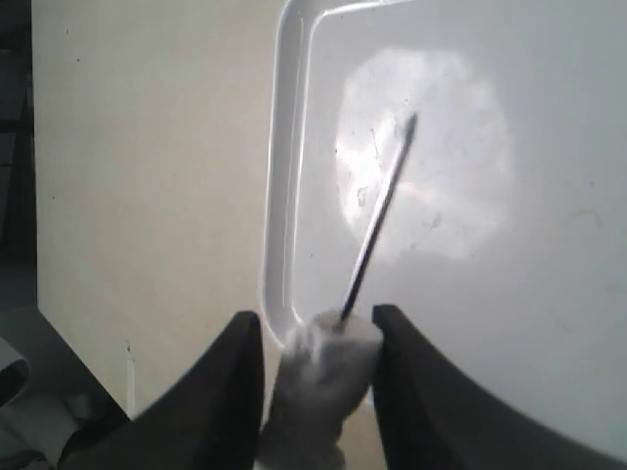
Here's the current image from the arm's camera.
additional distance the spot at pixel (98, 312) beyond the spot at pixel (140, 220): 0.100 m
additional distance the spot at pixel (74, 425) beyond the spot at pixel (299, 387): 0.937 m
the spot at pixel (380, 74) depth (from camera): 0.214 m
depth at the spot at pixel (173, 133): 0.379 m
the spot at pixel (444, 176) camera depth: 0.191 m
